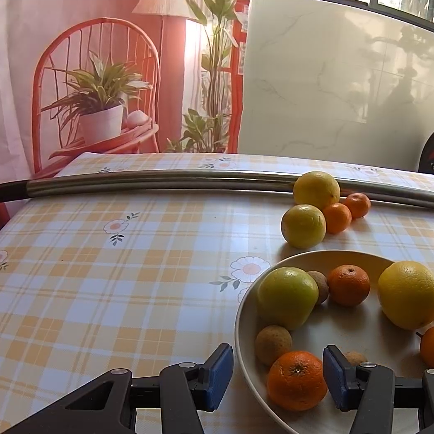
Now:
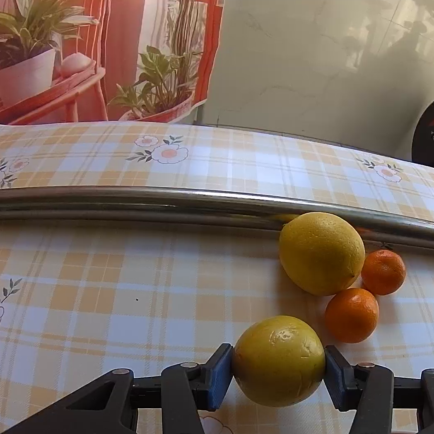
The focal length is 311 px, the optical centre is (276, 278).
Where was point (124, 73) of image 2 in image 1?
[172, 130]
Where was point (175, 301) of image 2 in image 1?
[236, 217]
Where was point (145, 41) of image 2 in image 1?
[187, 105]
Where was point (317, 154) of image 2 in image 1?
[318, 164]
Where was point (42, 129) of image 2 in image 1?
[129, 154]
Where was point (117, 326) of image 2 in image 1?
[204, 226]
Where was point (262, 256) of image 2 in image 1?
[284, 203]
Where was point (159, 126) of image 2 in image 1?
[214, 153]
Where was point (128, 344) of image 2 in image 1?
[210, 231]
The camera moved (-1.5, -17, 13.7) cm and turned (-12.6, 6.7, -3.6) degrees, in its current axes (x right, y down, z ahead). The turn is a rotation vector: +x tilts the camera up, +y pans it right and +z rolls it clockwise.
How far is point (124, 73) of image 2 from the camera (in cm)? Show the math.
In image 1: (172, 130)
Lens distortion: too large to triangulate
Depth ≈ 58.0 cm
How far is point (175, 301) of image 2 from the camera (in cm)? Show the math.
In image 1: (236, 217)
Lens distortion: too large to triangulate
Depth ≈ 19.8 cm
